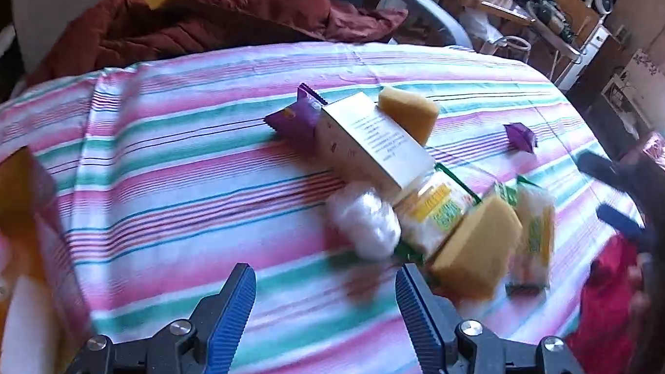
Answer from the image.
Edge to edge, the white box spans 7 cm.
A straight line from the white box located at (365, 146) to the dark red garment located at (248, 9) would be 35 cm long.
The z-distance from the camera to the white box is 23 cm.
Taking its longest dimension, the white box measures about 10 cm.
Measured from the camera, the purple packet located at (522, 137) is 33 cm away.
